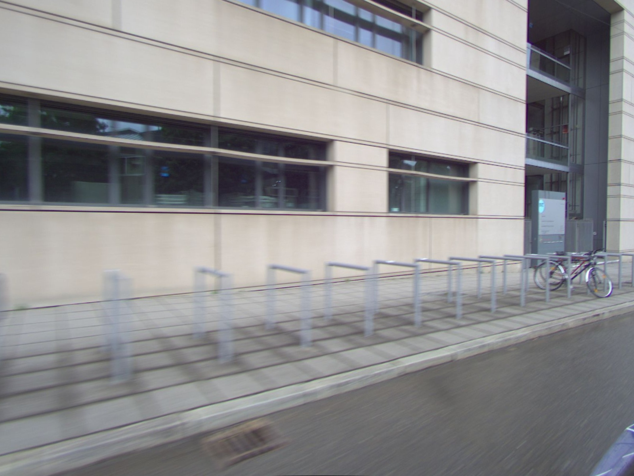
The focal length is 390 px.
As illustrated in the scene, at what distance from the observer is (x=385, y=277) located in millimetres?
10729

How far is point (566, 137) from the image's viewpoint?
2407 centimetres

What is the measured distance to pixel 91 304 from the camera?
6592 millimetres

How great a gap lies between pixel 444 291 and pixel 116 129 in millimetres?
7496

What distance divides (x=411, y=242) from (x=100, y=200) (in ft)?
25.8

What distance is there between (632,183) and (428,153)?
1591cm

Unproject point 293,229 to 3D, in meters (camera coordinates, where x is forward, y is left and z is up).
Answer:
(9.08, 0.53, 0.20)

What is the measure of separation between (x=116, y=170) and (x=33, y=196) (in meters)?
1.39

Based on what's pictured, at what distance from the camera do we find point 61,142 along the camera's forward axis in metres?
7.05

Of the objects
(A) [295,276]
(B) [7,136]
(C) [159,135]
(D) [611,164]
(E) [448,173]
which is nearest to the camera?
(B) [7,136]

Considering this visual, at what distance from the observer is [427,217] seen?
11.6 meters

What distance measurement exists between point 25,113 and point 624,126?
81.9 feet

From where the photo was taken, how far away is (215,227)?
8027 mm

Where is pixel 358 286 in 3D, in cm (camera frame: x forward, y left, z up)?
(920, -97, -109)

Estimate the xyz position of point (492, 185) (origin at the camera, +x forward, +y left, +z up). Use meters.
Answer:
(13.46, -6.05, 1.73)

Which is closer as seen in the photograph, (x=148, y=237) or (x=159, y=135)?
(x=148, y=237)

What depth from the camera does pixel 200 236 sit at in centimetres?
787

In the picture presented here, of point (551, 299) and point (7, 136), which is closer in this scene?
point (7, 136)

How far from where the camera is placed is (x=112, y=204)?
7.49m

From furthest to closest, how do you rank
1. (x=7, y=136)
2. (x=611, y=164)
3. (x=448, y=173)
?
(x=611, y=164) > (x=448, y=173) > (x=7, y=136)

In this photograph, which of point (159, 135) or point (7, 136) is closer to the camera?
point (7, 136)

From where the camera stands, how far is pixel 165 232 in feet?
24.6

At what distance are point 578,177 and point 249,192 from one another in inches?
900
